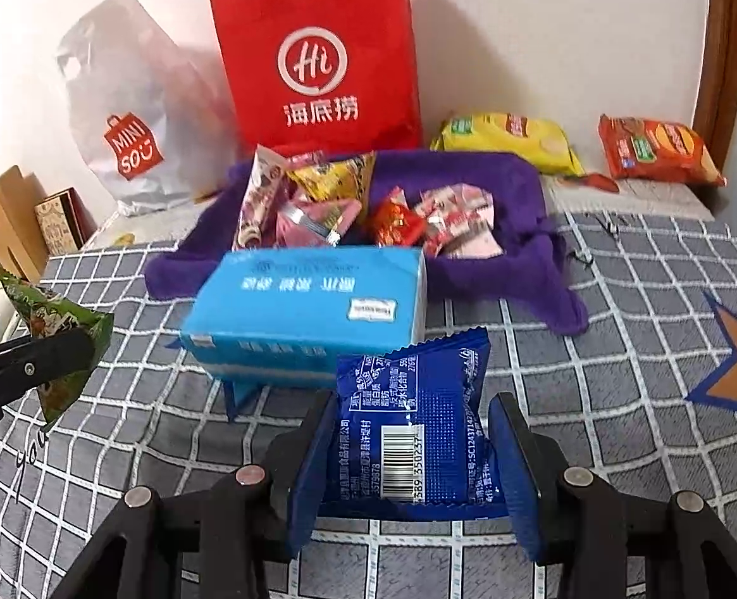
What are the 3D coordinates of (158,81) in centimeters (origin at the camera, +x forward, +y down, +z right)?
(37.9, -26.7, -27.0)

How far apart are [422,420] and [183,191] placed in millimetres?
514

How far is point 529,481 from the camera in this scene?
7.2 centimetres

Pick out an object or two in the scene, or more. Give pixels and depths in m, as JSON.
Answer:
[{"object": "purple towel", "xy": [507, 200], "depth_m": 0.360}, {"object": "red paper bag", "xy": [317, 61], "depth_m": 0.386}, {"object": "blue tissue pack", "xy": [312, 309], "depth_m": 0.229}, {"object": "yellow chip bag", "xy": [507, 140], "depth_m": 0.427}, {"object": "white plastic bag", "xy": [134, 125], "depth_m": 0.413}, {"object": "blue snack packet", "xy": [412, 423], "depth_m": 0.104}]

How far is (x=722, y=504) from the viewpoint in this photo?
132 millimetres

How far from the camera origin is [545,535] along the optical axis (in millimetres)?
59

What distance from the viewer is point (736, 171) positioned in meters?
0.371

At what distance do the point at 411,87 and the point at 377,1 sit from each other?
109mm

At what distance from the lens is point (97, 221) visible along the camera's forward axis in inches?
29.84

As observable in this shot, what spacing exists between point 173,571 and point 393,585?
5.42 inches

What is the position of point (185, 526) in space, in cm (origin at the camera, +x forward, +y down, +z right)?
(6.6, 4.7, -4.1)

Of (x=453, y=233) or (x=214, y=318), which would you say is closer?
(x=214, y=318)

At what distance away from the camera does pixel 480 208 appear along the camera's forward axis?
34.6cm

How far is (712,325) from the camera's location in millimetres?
225

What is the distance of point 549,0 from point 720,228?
0.373 metres

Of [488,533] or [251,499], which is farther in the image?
[488,533]

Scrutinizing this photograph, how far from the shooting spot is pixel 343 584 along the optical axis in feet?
0.527

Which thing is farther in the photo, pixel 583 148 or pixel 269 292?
pixel 583 148
